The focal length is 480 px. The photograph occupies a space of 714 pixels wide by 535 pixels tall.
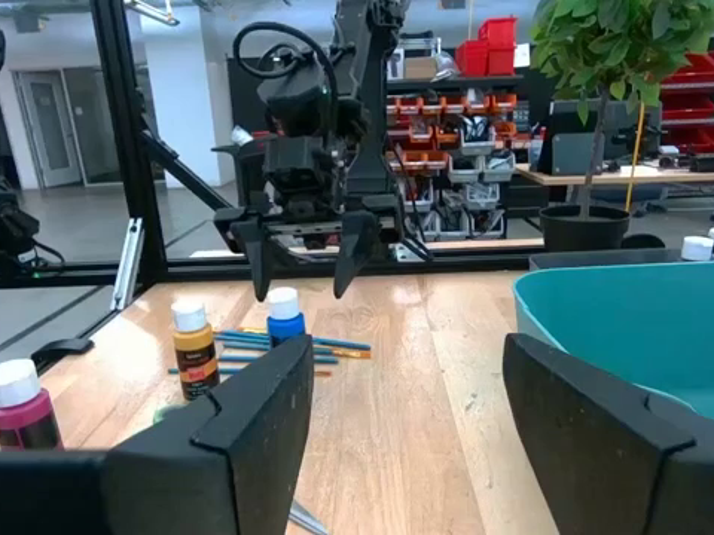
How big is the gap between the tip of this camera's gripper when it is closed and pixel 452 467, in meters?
0.274

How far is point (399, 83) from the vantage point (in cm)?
224.4

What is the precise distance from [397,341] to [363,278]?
0.212m

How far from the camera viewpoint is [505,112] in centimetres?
222.0

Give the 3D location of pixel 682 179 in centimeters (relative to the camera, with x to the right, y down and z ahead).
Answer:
(143.8, -39.1, 211.2)

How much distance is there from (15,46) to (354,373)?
5826 mm

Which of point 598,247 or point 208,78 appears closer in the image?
point 598,247

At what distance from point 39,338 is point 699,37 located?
114.90 inches

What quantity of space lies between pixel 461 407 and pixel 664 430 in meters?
0.366

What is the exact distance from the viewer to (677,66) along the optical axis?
574 mm

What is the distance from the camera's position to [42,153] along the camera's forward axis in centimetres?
485.9

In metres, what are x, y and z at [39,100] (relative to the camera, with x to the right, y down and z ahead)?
(-3.170, -1.669, 4.802)

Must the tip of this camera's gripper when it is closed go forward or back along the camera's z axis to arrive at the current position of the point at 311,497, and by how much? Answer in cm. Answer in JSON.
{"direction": "forward", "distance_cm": 21.6}

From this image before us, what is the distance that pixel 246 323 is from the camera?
59.9 centimetres

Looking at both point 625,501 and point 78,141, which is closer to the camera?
point 625,501

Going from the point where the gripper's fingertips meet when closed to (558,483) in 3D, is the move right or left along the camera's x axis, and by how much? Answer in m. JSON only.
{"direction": "right", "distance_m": 0.024}

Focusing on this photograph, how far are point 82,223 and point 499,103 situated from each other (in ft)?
10.343

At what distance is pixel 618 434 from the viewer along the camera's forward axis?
0.066 metres

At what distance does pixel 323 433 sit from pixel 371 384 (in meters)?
0.082

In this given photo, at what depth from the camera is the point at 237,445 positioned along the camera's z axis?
61 millimetres

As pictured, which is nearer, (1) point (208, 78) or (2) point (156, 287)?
(2) point (156, 287)

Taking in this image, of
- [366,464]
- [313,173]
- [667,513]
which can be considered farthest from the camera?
[313,173]

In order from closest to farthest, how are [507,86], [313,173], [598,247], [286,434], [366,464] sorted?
[286,434]
[366,464]
[313,173]
[598,247]
[507,86]

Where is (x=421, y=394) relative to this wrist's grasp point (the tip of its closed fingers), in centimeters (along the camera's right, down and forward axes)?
(4.7, 9.5, 32.5)

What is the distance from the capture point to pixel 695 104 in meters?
3.541

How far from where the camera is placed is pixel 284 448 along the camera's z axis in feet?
0.268

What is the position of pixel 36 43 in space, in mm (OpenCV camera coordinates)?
(-3133, -2186, 4703)
